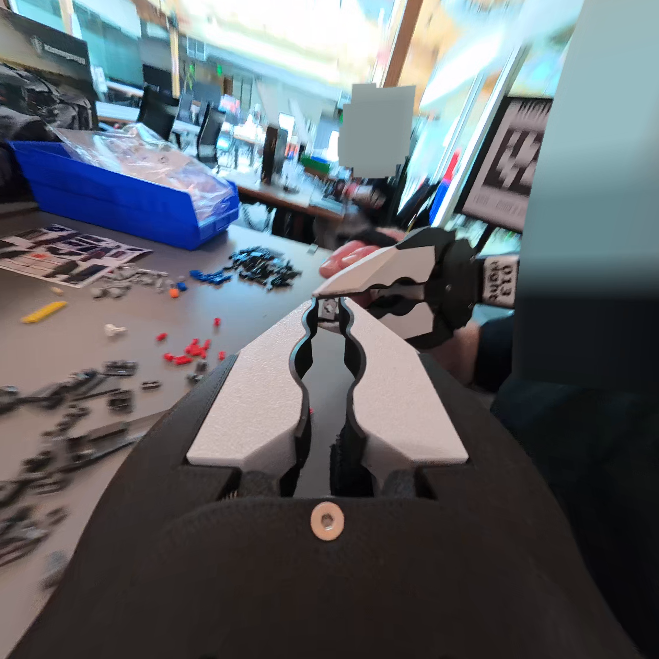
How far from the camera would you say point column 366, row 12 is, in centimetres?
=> about 431.1 centimetres
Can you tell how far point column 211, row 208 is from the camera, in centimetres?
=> about 54.9 centimetres
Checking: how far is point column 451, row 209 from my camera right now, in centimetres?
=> about 398.7 centimetres
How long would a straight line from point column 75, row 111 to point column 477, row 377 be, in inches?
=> about 33.0 inches
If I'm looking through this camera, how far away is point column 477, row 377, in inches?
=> about 14.7 inches
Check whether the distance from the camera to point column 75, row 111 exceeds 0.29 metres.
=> yes
